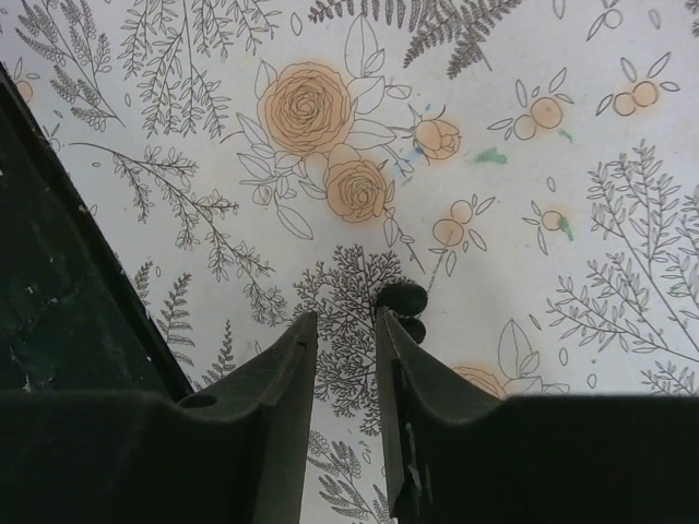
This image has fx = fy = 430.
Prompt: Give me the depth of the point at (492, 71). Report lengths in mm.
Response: 172

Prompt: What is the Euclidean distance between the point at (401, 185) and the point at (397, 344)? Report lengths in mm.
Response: 91

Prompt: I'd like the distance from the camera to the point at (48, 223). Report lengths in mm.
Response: 210

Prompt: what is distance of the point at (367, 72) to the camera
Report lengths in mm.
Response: 179

